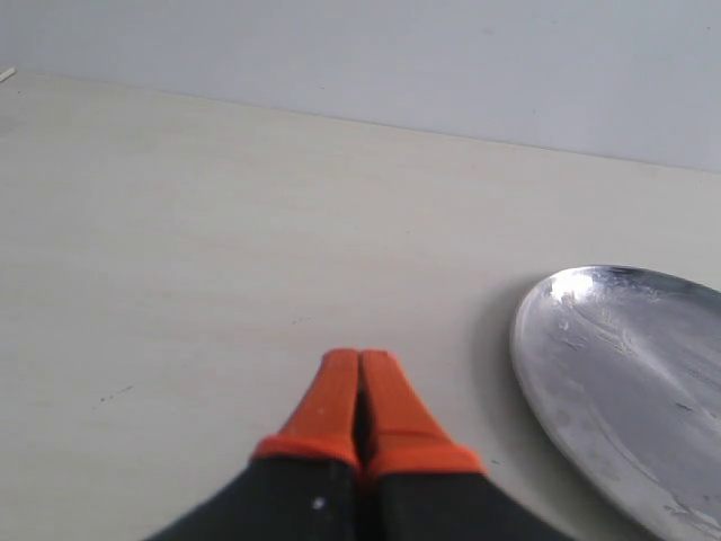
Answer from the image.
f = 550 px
Estimate the camera's range to the plate at (631,383). That's 35.4 centimeters.
Quick one: depth of point (453,260)? Point (453,260) sits about 44.5 centimeters away.
What's the distance to point (512,353) from the camera position? I'd say 35.3 centimeters.
